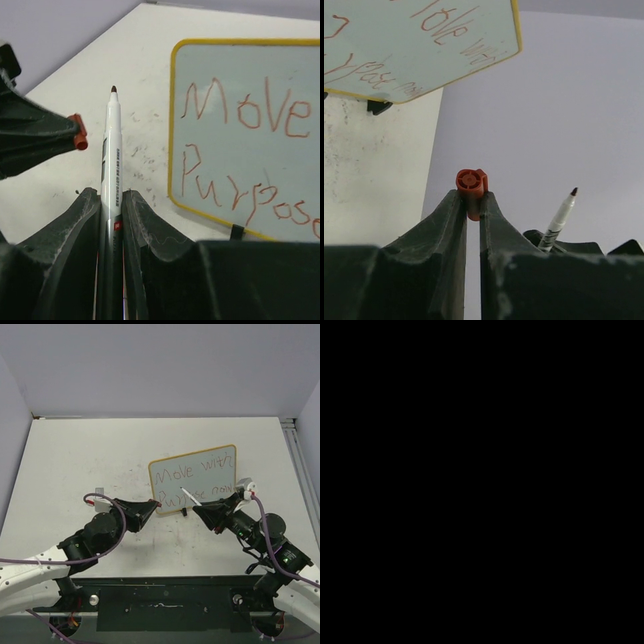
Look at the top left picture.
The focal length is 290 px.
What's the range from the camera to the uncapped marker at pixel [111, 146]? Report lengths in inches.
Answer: 5.7 inches
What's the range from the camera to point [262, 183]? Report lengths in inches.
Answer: 12.7 inches
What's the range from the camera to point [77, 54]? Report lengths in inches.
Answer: 31.5 inches
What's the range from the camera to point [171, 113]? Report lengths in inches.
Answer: 13.7 inches
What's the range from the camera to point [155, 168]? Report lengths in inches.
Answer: 18.7 inches
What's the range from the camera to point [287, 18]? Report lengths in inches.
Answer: 25.4 inches
